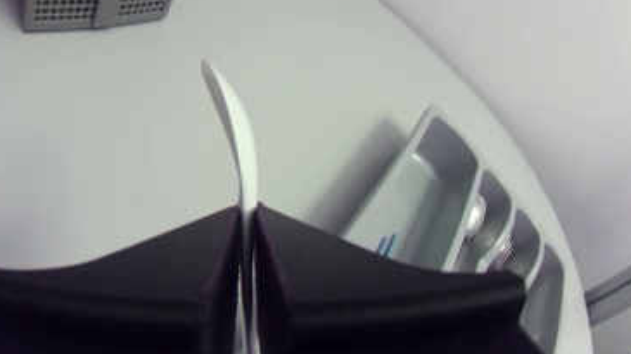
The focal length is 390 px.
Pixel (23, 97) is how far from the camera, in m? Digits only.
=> 0.219
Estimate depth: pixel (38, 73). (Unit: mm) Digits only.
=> 235
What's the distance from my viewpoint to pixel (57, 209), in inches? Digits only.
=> 8.0
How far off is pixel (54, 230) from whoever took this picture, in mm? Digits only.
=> 197
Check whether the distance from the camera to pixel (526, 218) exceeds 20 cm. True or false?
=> True.
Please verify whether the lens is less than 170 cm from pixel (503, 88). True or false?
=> True.
